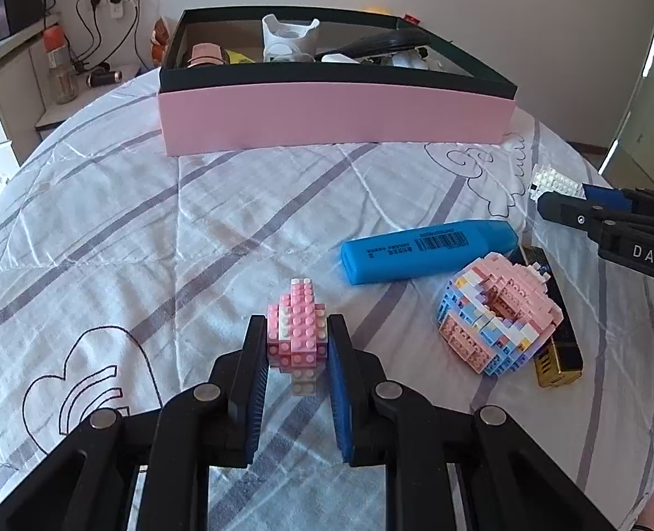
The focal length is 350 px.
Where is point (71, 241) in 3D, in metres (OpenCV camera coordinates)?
(-0.130, -0.010, 0.141)

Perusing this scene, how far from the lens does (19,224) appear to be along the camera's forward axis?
5.49 inches

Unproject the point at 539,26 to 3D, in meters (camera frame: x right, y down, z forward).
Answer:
(1.209, -1.242, 1.269)

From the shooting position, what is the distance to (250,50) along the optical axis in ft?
1.124

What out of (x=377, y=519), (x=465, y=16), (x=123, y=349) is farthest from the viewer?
(x=465, y=16)

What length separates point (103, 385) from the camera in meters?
0.104

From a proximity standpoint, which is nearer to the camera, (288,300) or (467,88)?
(288,300)

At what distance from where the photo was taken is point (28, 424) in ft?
0.277

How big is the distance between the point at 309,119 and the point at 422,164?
85 millimetres

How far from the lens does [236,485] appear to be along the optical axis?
0.307 feet

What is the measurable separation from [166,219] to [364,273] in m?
0.102

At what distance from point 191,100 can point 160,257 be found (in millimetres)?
100

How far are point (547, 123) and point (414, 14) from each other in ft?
4.371

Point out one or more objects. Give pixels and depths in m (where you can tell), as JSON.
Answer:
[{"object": "striped bedspread", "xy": [133, 227], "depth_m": 0.154}, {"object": "yellow-blue box", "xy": [556, 356], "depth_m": 0.128}, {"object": "small pink brick model", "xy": [299, 330], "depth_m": 0.107}, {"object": "pink-and-blue ring-shaped brick model", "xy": [497, 322]}, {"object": "blue highlighter", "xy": [430, 249], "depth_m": 0.159}]

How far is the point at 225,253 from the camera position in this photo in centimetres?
15.4

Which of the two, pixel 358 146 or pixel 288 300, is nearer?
pixel 288 300

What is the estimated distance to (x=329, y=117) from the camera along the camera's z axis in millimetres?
215

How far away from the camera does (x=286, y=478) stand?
0.098 m
